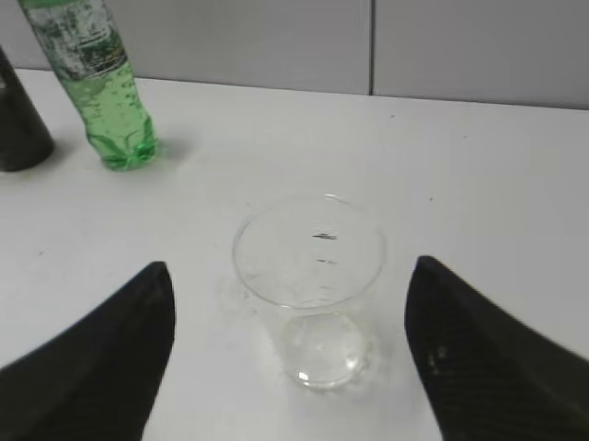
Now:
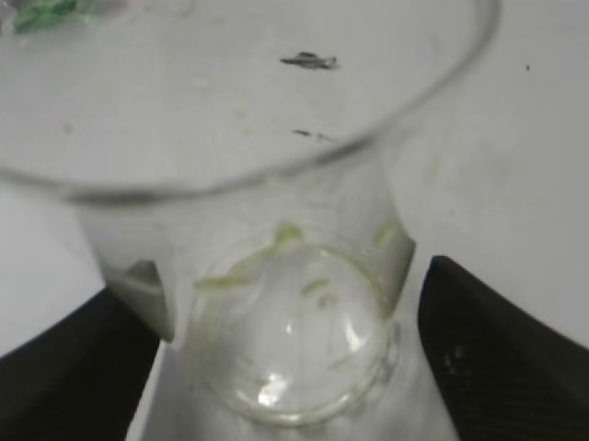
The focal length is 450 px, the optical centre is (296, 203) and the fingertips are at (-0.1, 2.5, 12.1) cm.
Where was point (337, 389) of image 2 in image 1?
[346, 372]
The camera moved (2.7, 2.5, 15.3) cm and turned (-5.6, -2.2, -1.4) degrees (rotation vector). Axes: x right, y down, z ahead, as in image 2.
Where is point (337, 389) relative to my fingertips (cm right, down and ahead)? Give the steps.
In image 1: (346, 372)
Lens distortion: small
With the camera's turn undone = (346, 372) rotated by (5.6, 2.2, 1.4) degrees = (358, 325)
Parallax in y = 325 - 389 = -64 px
Pixels from centre = 325 - 203 = 122 px
Depth = (focal length * move down - pixels from centre * move ahead) / parallax = (450 * 2.5 - 122 * 15.3) / (-64) = (1125 - 1866.6) / (-64) = -741.6 / (-64) = 11.6 cm
Right of the camera = (x - centre x) * depth / focal length = (337 - 296) * 11.6 / 450 = 1.1 cm
Down from the camera = (y - centre y) * depth / focal length = (389 - 203) * 11.6 / 450 = 4.8 cm
Offset = (right, down, depth) - fingertips = (1.1, 4.8, 11.6) - (-0.1, 2.5, 12.1) = (1.2, 2.3, -0.5) cm
Would the fingertips close on that exact spot? no
